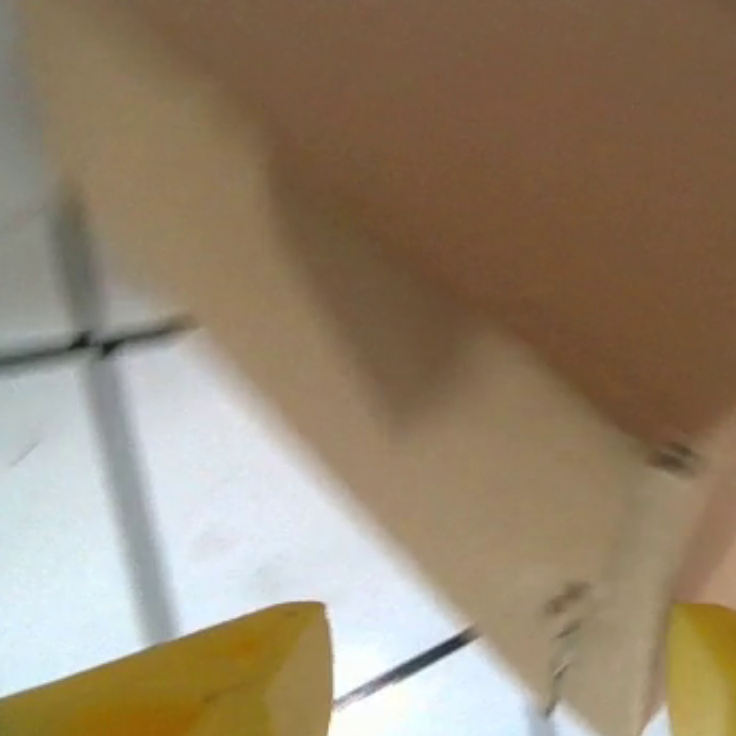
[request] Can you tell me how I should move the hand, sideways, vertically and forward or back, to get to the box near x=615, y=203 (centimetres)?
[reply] To land the fingertips on the box near x=615, y=203, translate the gripper 1.7 centimetres right, 3.7 centimetres up and 4.4 centimetres forward.
